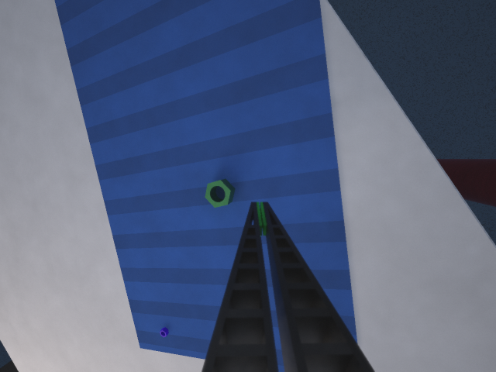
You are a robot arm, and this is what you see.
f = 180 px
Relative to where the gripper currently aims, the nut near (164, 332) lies 11.9 cm left and 21.2 cm down.
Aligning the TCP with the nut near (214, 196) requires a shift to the left.
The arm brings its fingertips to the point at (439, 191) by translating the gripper 14.5 cm right, 0.2 cm up and 1.7 cm forward.
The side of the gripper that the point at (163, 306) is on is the left.
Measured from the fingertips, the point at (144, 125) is 17.4 cm away.
